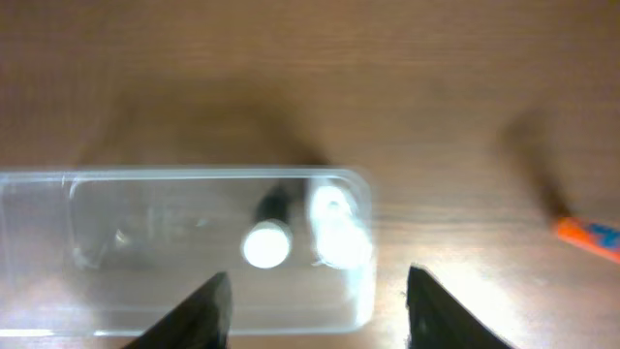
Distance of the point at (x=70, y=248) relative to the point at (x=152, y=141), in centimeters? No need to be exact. 15 cm
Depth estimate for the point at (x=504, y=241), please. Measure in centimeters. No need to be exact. 35 cm
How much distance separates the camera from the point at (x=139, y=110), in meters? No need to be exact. 0.32 m
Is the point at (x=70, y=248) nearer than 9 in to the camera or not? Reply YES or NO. NO
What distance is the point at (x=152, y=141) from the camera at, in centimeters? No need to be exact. 33 cm
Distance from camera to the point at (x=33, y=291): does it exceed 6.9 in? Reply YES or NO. YES
